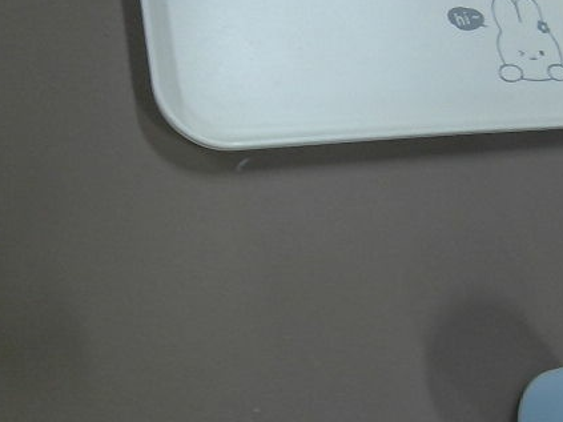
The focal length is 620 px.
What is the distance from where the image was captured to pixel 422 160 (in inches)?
13.41

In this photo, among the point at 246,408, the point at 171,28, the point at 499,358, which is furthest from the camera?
the point at 499,358

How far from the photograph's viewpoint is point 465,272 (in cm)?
33.2

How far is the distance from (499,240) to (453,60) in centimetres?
11.0

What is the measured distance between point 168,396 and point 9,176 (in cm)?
11.3

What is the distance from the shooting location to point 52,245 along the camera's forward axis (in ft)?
0.857

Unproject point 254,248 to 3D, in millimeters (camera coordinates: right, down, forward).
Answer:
(-12, 17, 292)

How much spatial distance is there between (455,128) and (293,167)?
10.1 cm

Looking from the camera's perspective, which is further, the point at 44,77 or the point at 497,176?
the point at 497,176

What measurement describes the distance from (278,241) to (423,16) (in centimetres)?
17.2

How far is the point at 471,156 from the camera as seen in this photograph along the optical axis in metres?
0.354

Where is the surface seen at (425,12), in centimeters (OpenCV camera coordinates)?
(8.7, -12.0, 36.7)

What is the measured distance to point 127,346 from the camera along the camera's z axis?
10.31 inches

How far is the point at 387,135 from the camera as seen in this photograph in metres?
0.323

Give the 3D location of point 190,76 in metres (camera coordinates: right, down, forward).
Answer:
(-0.044, -0.065, 0.301)

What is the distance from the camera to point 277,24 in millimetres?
327

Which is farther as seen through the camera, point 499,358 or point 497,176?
point 497,176

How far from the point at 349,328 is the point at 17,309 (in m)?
0.147

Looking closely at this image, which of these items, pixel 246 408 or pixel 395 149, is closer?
pixel 246 408

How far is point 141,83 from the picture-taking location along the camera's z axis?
11.52 inches

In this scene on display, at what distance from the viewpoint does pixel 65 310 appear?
25.7cm

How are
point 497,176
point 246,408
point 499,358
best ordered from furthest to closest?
point 497,176 > point 499,358 > point 246,408
